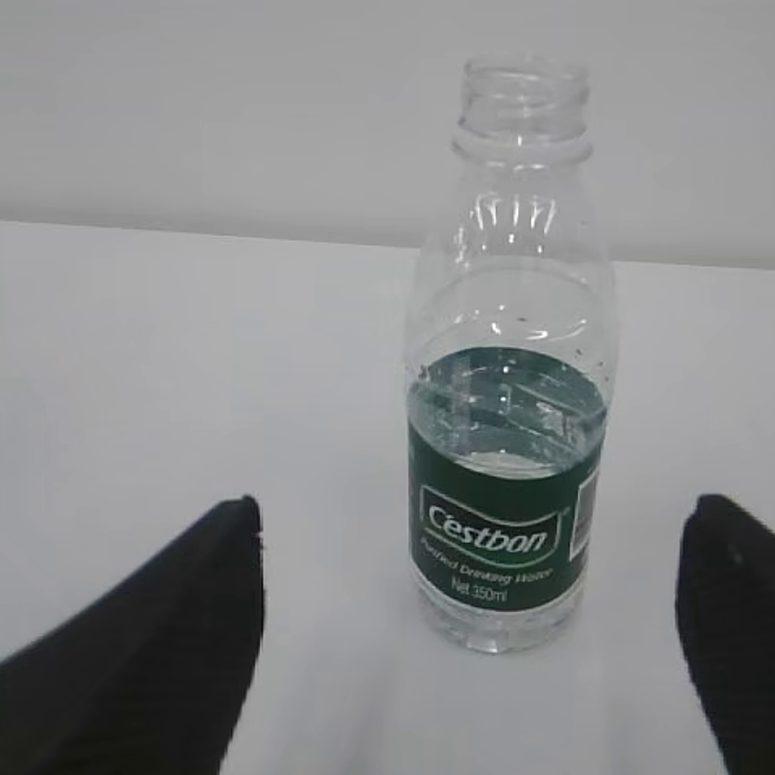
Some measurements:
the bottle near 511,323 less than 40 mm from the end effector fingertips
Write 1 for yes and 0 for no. 0
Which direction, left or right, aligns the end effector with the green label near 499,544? right
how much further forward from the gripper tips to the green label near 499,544 0.08 m
